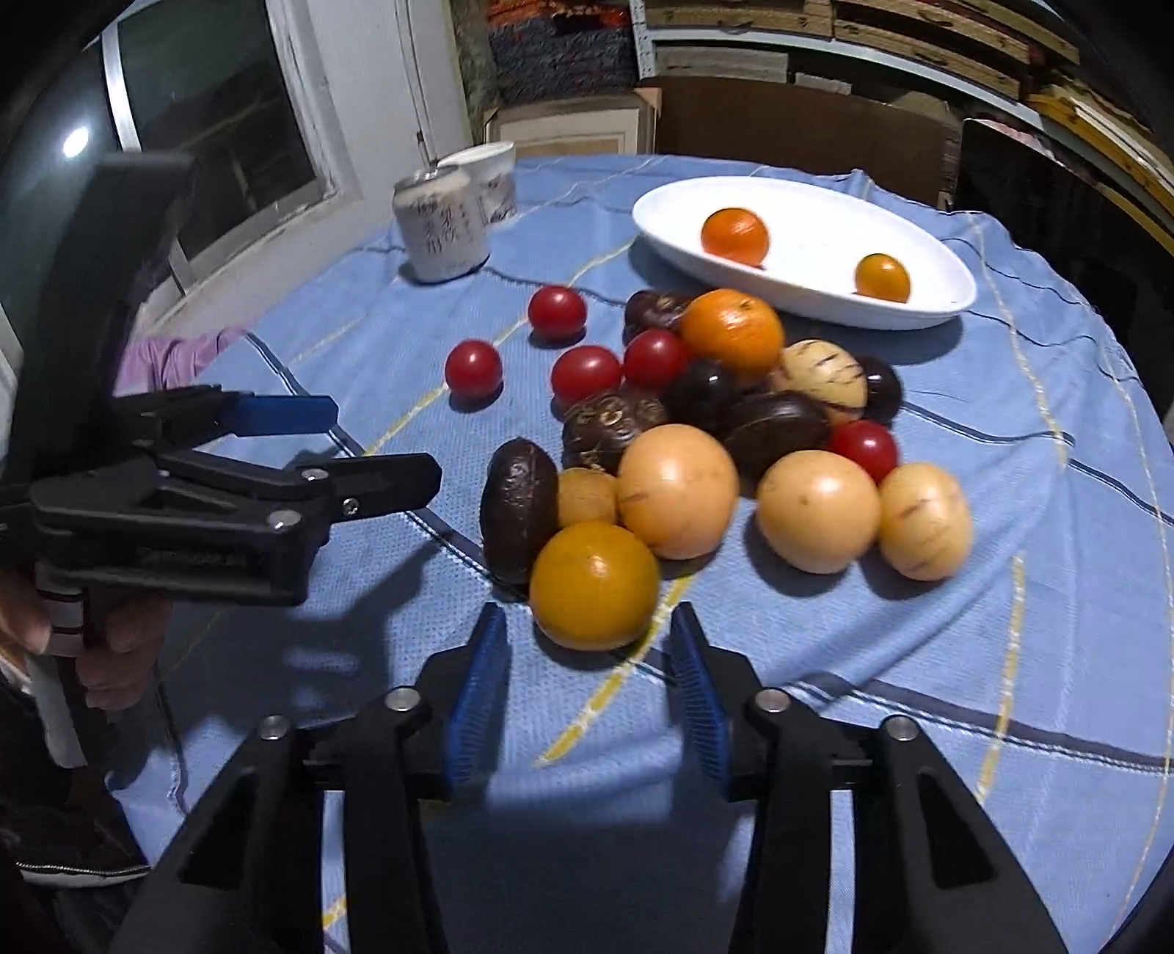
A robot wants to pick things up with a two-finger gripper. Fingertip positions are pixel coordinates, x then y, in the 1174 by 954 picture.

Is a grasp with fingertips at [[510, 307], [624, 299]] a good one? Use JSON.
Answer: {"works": false, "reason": "misses"}

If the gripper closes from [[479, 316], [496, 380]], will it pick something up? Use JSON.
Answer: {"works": false, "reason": "misses"}

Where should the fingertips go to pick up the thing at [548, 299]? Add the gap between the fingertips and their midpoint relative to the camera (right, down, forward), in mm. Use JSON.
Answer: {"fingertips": [[503, 331], [620, 319]], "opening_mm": 65, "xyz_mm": [-16, -96, 233]}

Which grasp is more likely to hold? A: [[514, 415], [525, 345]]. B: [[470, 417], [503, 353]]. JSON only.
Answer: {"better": "B", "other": "slips"}

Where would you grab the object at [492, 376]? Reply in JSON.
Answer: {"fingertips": [[431, 401], [525, 365]]}

